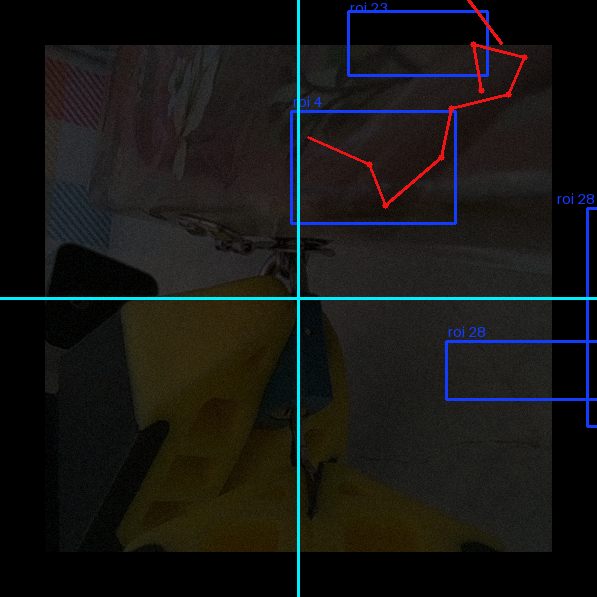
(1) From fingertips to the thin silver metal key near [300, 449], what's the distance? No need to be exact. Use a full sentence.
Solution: The thin silver metal key near [300, 449] sits 9 mm from the gripper's fingertips.
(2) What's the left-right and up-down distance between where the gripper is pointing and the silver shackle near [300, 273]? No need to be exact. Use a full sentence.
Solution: The alignment correction needed for the silver shackle near [300, 273] in the gripper's own frame is 2 mm to the left and 32 mm up.
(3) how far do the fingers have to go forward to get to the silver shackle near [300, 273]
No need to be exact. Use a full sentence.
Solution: The along-axis distance from the fingertips to the silver shackle near [300, 273] works out to 34 mm.
